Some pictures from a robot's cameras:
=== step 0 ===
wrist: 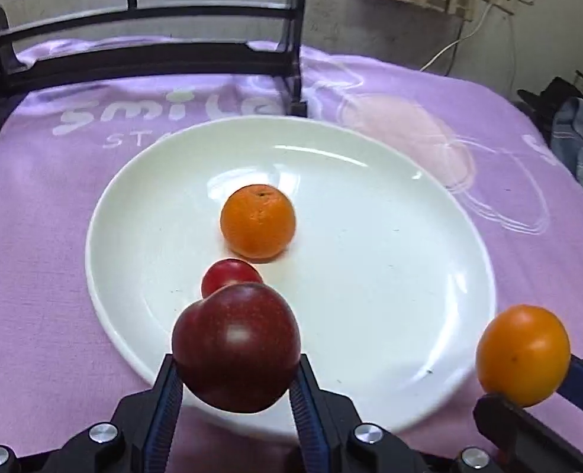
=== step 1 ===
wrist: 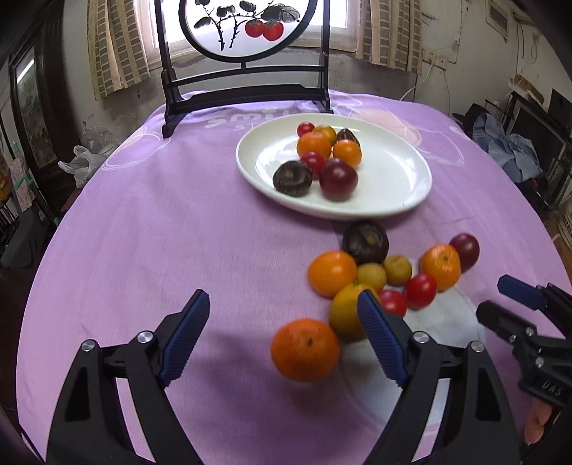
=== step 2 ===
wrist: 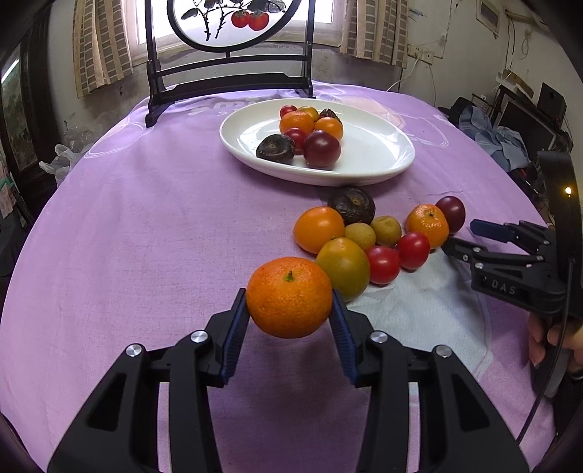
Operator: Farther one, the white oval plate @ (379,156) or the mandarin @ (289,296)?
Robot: white oval plate
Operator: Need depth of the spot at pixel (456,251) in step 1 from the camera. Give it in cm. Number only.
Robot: 16.5
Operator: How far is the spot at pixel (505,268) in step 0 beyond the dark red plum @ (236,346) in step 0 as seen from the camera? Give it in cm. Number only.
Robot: 17.8
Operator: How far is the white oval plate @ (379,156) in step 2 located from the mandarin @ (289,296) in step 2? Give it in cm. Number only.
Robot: 25.0
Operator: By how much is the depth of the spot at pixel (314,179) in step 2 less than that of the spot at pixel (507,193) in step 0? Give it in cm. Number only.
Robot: 15.0
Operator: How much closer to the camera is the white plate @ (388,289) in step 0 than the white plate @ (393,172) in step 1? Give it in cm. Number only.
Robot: 4.2
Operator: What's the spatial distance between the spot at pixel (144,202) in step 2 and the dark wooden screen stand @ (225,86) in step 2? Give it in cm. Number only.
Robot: 35.2
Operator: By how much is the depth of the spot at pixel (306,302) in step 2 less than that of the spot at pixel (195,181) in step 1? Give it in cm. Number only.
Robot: 16.7
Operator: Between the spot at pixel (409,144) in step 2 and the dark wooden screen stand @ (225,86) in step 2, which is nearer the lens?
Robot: spot at pixel (409,144) in step 2
